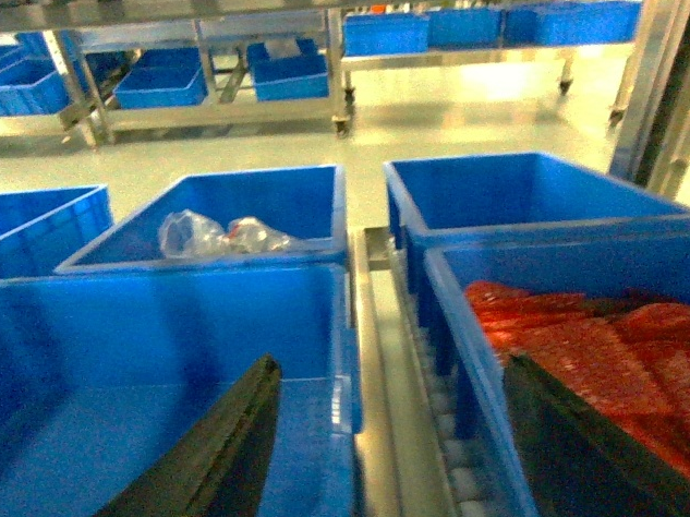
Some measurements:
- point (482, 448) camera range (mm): 357
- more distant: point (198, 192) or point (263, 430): point (198, 192)
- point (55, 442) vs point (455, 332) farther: point (55, 442)
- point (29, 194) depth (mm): 962
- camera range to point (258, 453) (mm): 85
